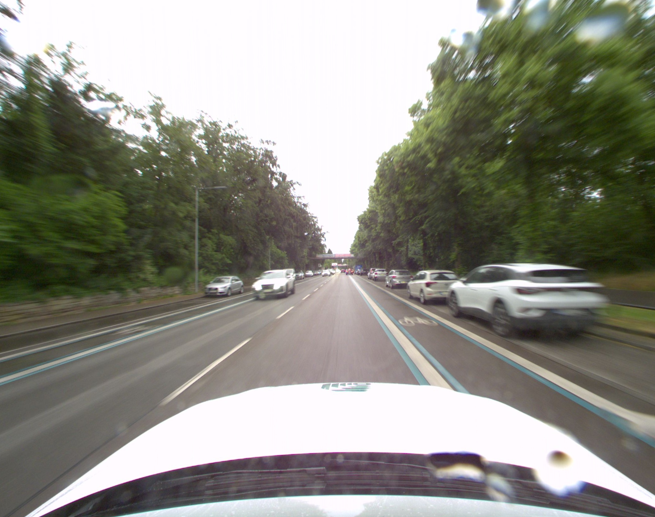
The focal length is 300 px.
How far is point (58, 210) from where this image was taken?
1258cm

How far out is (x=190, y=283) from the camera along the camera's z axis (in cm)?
2399

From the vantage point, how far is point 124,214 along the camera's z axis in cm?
1419

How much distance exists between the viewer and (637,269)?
1360 centimetres

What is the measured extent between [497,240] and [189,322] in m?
24.0

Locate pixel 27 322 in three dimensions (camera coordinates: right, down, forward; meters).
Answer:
(-11.05, 2.35, 11.73)

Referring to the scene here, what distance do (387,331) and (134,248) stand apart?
18.0 m

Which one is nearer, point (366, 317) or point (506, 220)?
point (366, 317)

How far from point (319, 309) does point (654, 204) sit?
16022mm

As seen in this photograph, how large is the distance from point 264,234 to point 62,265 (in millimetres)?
22454

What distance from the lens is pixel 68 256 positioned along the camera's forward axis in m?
13.3

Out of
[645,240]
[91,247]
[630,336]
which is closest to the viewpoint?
[630,336]

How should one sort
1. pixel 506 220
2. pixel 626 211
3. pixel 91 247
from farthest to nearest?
pixel 506 220, pixel 626 211, pixel 91 247

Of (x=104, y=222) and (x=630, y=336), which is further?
(x=104, y=222)

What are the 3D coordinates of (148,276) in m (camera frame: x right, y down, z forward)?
(-10.92, 1.11, 19.22)

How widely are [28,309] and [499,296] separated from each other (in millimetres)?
16094

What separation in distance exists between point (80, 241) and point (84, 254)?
69.2 inches

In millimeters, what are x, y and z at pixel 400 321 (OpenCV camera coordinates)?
(2090, 1762, 8431)

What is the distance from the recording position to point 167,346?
669cm

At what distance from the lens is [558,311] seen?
5.64 metres

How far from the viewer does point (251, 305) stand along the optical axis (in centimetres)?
1403

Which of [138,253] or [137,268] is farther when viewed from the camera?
[137,268]

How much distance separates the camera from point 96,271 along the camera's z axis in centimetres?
1712
